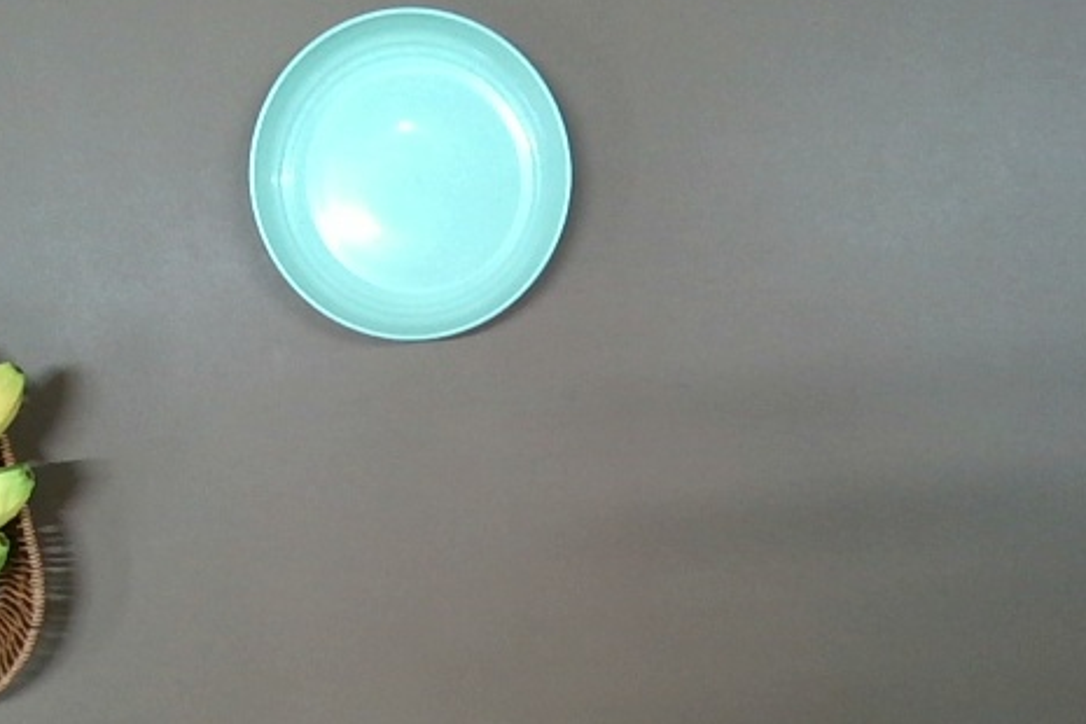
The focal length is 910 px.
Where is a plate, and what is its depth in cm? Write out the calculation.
Position in the image: (412, 173)
Endpoints: (411, 8), (411, 339)
Size in pixels = 339 − 8 = 331 px
Physical size ≈ 20.0 cm
Distance from the camera = focal length × physical size ÷ size in pixels = 910 × 20.0 ÷ 331 = 55.0 cm
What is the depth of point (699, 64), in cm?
56.6
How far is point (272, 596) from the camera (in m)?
0.626
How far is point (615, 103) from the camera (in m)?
0.571
